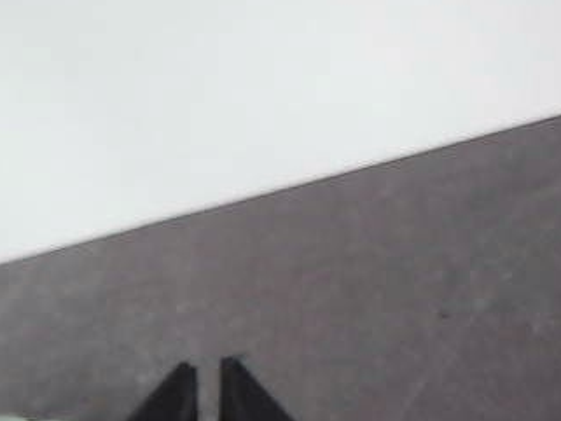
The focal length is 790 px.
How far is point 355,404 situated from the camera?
41.6cm

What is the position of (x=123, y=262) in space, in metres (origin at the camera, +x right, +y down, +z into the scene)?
(-0.139, 0.047, 0.686)

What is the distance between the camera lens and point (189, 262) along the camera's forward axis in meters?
0.648

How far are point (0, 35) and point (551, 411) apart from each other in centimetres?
55.4

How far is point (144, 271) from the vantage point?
0.653 meters

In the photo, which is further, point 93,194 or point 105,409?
point 93,194

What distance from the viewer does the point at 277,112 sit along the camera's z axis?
2.395 ft

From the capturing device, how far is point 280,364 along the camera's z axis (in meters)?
0.470

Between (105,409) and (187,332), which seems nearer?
(105,409)

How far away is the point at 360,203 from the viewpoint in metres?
0.672

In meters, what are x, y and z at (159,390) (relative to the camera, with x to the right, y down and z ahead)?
(-0.017, 0.025, 0.109)

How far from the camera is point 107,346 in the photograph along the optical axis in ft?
1.792

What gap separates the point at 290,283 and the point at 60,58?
0.317 m

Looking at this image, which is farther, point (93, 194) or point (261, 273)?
point (93, 194)

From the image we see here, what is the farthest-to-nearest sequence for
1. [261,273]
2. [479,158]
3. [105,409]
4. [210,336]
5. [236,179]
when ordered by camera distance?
[236,179], [479,158], [261,273], [210,336], [105,409]

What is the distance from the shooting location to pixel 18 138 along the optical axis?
2.399ft

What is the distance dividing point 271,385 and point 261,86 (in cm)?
34.3

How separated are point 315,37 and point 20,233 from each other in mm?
345

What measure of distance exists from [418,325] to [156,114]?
358 millimetres

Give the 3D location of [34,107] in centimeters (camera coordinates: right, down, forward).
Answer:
(-23.1, -9.7, 72.1)

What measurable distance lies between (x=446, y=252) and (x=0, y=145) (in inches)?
16.98

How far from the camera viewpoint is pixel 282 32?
2.309ft

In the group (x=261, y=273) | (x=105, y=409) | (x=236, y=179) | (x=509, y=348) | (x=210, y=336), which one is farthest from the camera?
(x=236, y=179)
